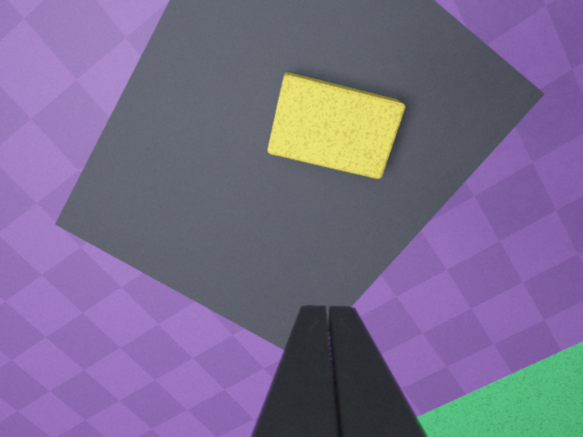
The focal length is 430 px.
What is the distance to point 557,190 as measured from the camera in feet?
1.236

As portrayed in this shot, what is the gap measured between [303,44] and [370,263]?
203 mm

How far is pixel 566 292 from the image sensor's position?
0.419 m

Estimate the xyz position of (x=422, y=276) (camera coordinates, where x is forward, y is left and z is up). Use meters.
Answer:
(0.414, -0.125, -0.055)

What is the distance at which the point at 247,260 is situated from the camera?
407 millimetres

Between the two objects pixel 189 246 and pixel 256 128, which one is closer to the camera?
pixel 256 128

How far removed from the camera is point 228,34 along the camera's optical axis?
0.327 metres

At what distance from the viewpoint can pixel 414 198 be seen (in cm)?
38.0

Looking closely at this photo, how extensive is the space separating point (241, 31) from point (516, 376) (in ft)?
4.554

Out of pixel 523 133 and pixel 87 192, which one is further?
pixel 87 192

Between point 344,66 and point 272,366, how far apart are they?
310 millimetres

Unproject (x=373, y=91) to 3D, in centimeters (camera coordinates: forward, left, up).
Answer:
(34.3, -6.5, 10.1)

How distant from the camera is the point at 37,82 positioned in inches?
13.55

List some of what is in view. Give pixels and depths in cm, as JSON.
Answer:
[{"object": "sponge", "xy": [334, 125], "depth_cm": 32.3}]

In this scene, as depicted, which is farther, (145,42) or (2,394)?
(2,394)

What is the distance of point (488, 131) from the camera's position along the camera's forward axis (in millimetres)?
355

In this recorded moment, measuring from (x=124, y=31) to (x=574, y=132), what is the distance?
1.209ft

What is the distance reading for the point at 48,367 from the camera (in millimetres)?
465
